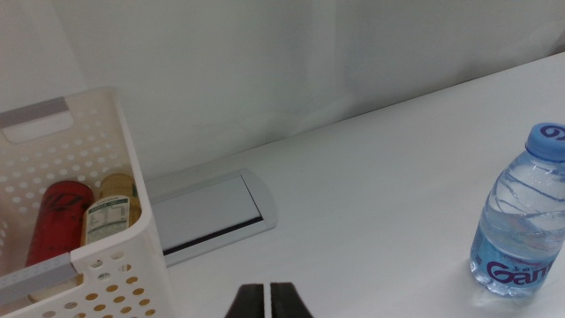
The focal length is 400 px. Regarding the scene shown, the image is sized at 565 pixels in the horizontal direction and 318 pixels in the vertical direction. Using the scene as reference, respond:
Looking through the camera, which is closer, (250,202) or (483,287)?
(483,287)

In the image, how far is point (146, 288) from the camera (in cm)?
30.7

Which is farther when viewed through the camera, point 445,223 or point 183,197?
point 183,197

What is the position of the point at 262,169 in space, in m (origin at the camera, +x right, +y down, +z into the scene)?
(-0.027, 0.011, 0.549)

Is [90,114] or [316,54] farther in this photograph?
[316,54]

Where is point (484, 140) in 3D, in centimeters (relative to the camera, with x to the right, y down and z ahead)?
(26.4, -2.7, 52.5)

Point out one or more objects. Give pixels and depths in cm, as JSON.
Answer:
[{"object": "yellow-liquid bottle", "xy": [110, 210], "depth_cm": 38.9}]

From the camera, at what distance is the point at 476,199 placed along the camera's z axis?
456mm

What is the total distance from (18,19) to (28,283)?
0.281 metres

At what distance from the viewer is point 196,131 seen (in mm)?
544

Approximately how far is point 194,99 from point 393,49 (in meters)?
0.299

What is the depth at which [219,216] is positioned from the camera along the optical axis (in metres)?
0.493

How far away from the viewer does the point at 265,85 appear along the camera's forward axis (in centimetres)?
53.9

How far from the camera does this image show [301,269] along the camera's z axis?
0.415 metres

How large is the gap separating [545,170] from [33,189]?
511 millimetres

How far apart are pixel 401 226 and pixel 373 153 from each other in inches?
5.03

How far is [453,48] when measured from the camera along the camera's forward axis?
2.092 feet

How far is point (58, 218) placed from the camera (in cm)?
39.7
